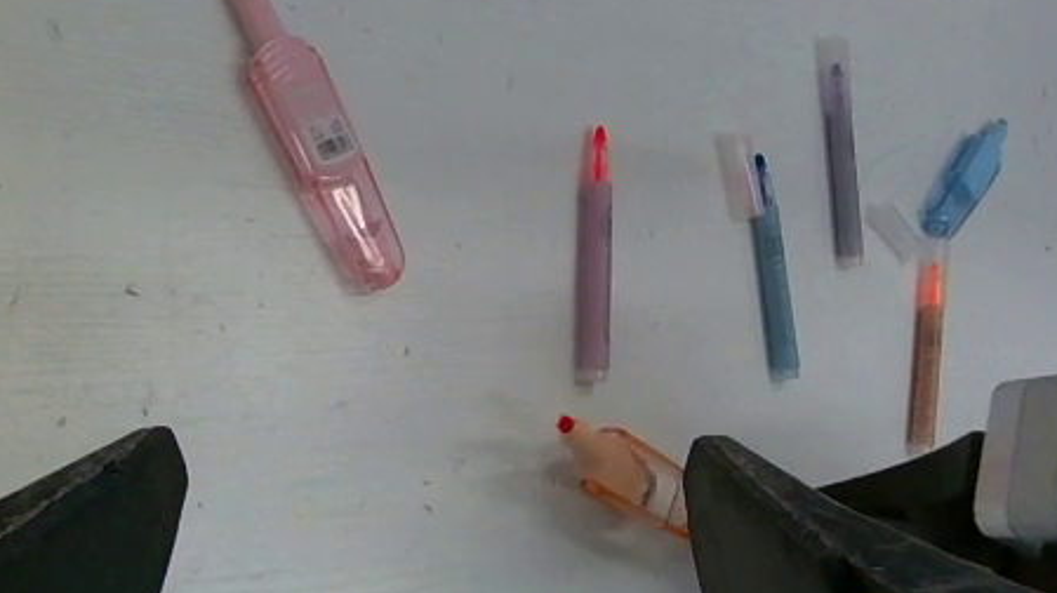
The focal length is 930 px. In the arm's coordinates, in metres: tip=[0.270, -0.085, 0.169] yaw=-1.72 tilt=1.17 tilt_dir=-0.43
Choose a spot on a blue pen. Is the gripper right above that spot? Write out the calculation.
Blue pen: at (775, 300)
Going straight down, the gripper lands at: (163, 489)
Error right in the picture ≈ 0.269 m
Error up in the picture ≈ 0.094 m
Picture right, in the arm's axes = (cos(yaw), sin(yaw)) = (cos(-1.72), sin(-1.72)) = (-0.149, -0.989)
Picture up, in the arm's axes = (-sin(yaw), cos(yaw)) = (0.989, -0.149)
Move = error right * picture right + error up * picture up = 0.269 * (-0.149, -0.989) + 0.094 * (0.989, -0.149) = (0.053, -0.280) m
Target = tip + move = (0.270, -0.085) + (0.053, -0.280) = (0.323, -0.365) m
Distance to move = sqrt(0.053^2 + (-0.280)^2) = 0.285 m
Lined up (within 0.02 m)? 0.285 >= 0.02, so no
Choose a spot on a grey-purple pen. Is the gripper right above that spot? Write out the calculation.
Grey-purple pen: at (592, 234)
Going straight down, the gripper lands at: (163, 489)
Error right in the picture ≈ 0.158 m
Error up in the picture ≈ 0.106 m
Picture right, in the arm's axes = (cos(yaw), sin(yaw)) = (cos(-1.72), sin(-1.72)) = (-0.149, -0.989)
Picture up, in the arm's axes = (-sin(yaw), cos(yaw)) = (0.989, -0.149)
Move = error right * picture right + error up * picture up = 0.158 * (-0.149, -0.989) + 0.106 * (0.989, -0.149) = (0.081, -0.172) m
Target = tip + move = (0.270, -0.085) + (0.081, -0.172) = (0.351, -0.257) m
Distance to move = sqrt(0.081^2 + (-0.172)^2) = 0.190 m
Lined up (within 0.02 m)? 0.190 >= 0.02, so no
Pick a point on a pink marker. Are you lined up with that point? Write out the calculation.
Pink marker: at (288, 76)
Going straight down, the gripper lands at: (163, 489)
Error right in the picture ≈ 0.026 m
Error up in the picture ≈ 0.134 m
Picture right, in the arm's axes = (cos(yaw), sin(yaw)) = (cos(-1.72), sin(-1.72)) = (-0.149, -0.989)
Picture up, in the arm's axes = (-sin(yaw), cos(yaw)) = (0.989, -0.149)
Move = error right * picture right + error up * picture up = 0.026 * (-0.149, -0.989) + 0.134 * (0.989, -0.149) = (0.129, -0.046) m
Target = tip + move = (0.270, -0.085) + (0.129, -0.046) = (0.399, -0.131) m
Distance to move = sqrt(0.129^2 + (-0.046)^2) = 0.137 m
Lined up (within 0.02 m)? 0.137 >= 0.02, so no
